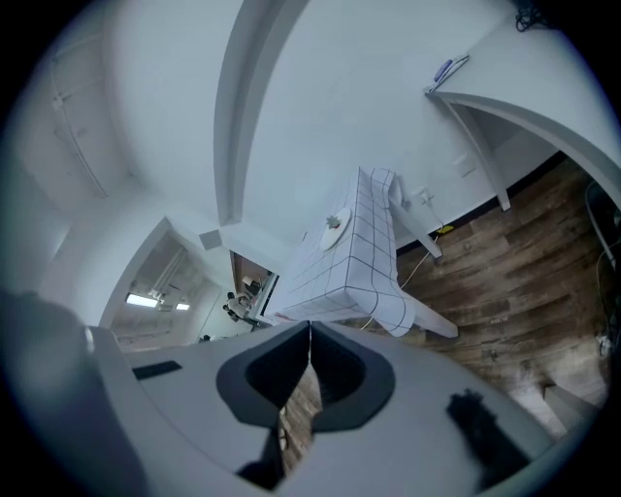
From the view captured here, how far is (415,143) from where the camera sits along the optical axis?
46.7 cm

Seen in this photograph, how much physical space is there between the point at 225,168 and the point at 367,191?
908 millimetres

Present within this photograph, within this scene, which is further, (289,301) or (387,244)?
(289,301)

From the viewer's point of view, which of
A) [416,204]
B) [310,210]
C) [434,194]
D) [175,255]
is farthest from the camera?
[175,255]

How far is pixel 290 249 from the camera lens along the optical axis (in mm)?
1482

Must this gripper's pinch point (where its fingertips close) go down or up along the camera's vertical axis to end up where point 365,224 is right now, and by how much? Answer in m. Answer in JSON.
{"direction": "up", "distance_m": 0.116}

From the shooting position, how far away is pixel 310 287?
1.307 feet

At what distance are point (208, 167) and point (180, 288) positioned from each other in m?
4.80

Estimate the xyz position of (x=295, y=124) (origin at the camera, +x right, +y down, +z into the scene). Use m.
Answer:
(-0.071, -0.576, 0.564)

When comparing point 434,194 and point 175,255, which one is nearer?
point 434,194

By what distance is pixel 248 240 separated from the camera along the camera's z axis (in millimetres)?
1362

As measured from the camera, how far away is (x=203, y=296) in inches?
159.07

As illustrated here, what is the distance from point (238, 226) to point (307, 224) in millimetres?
738

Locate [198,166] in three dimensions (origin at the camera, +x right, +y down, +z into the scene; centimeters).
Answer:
(-72.1, -52.5, 73.4)

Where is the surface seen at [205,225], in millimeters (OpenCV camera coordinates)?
(-1027, -218, 1242)

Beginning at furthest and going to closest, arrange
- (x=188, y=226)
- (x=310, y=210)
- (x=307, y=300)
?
(x=188, y=226)
(x=310, y=210)
(x=307, y=300)

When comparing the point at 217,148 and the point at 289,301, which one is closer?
the point at 289,301

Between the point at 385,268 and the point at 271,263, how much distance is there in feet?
4.35

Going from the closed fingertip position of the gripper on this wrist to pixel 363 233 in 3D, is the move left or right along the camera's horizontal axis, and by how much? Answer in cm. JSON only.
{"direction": "right", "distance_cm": 13.9}

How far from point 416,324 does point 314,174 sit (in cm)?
81.9

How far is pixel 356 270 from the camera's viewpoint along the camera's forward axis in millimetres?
283

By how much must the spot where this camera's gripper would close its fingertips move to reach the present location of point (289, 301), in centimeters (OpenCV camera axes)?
(-7.0, 14.2, 40.7)

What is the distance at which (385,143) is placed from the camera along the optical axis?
519 millimetres

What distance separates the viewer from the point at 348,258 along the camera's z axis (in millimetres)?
296

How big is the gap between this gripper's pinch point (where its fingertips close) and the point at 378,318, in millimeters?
230

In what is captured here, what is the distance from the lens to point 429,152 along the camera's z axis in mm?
472

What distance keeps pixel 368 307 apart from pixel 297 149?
0.76 meters
